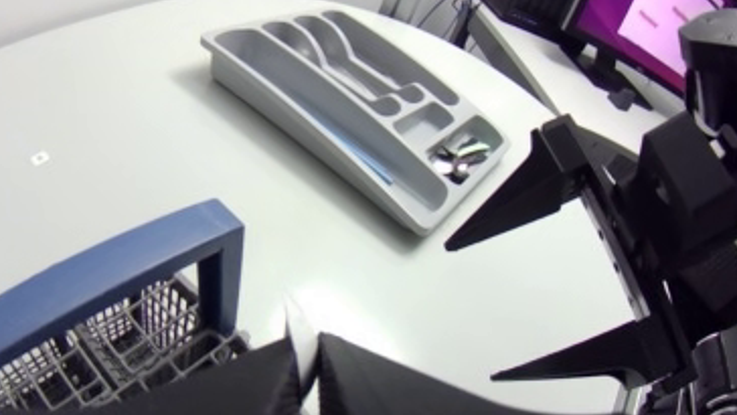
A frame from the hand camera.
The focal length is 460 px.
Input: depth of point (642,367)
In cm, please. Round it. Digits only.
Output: 18
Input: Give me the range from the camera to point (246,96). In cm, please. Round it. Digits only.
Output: 52
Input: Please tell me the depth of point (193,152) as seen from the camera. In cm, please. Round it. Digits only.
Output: 45
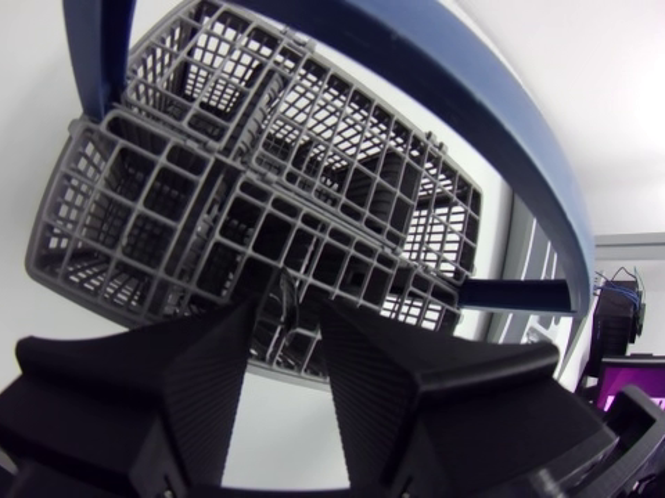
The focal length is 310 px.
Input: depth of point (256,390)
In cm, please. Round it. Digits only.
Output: 24
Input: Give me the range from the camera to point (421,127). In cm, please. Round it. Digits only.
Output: 34
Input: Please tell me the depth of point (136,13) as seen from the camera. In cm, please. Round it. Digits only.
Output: 18
